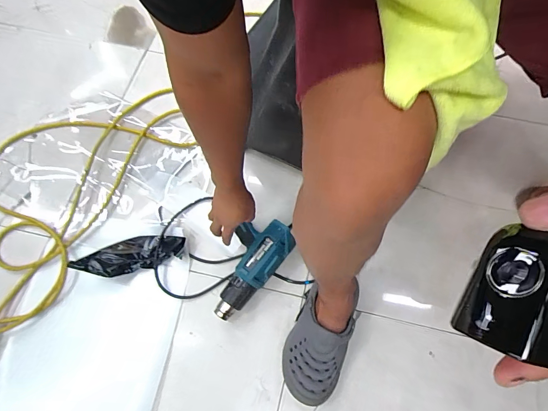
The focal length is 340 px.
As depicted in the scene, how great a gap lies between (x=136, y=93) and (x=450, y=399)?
3.402 feet

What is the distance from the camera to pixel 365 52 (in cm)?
29.6

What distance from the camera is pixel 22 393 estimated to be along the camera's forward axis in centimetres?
66.8

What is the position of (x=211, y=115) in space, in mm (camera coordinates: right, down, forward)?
(-74, -105, 421)

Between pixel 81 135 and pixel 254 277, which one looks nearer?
pixel 254 277

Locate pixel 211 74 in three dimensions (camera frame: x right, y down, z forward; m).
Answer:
(-0.068, -0.143, 0.394)

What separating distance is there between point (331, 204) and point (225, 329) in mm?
498

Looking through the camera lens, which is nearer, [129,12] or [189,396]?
[189,396]

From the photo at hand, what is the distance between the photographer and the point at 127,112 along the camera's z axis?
928 millimetres

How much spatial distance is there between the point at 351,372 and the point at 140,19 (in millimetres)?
1112

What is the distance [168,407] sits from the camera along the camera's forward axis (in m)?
0.636

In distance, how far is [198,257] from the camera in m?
0.767

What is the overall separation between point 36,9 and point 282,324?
115.1 cm

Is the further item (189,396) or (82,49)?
(82,49)

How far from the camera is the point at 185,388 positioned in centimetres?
65.3

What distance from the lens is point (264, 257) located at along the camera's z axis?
27.00 inches

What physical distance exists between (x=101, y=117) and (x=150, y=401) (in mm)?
698

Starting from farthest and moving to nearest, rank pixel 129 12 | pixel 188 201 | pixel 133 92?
1. pixel 129 12
2. pixel 133 92
3. pixel 188 201

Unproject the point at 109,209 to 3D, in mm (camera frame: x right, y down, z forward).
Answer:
(-384, 13, 823)

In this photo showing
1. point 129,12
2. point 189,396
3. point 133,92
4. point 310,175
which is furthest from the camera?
point 129,12

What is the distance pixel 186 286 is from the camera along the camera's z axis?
74.1cm

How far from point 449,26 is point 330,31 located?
10.1 centimetres

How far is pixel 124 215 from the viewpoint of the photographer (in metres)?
0.859
